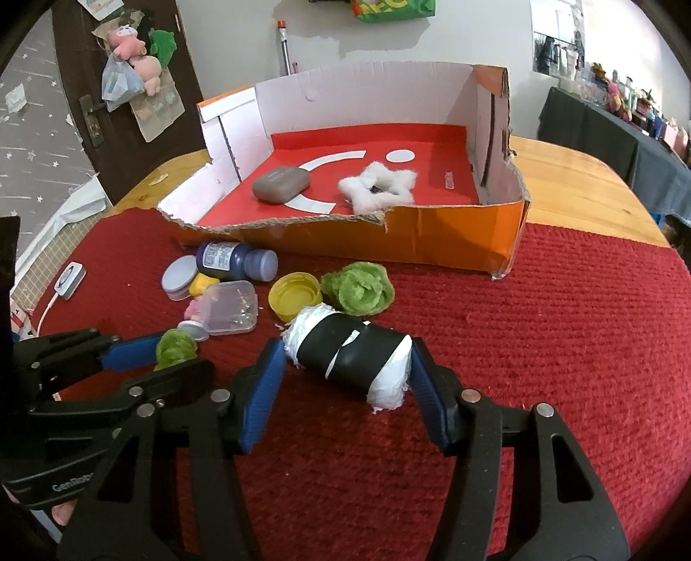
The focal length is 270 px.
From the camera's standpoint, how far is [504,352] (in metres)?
0.11

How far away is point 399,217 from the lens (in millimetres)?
119

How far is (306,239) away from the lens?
0.15 metres

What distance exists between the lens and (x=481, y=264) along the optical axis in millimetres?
141

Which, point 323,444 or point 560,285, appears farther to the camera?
point 560,285

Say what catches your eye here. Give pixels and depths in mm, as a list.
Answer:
- green ball [175, 348]: 123 mm

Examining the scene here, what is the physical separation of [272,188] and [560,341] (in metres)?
0.25

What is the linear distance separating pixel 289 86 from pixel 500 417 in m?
0.37

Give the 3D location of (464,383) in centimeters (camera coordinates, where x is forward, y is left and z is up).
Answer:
(10.8, -5.7, -5.0)

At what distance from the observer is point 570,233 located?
0.16 m

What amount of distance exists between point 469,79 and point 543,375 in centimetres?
28.2

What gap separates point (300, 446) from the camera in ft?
0.33

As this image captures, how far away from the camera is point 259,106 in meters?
0.29

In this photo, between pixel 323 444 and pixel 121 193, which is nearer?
pixel 323 444

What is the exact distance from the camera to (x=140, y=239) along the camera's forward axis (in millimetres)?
262

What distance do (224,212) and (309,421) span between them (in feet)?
0.70

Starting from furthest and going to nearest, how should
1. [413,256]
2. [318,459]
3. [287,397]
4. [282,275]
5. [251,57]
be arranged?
[251,57], [282,275], [413,256], [287,397], [318,459]

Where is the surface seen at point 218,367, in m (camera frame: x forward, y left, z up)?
(0.135, 0.072, -0.053)
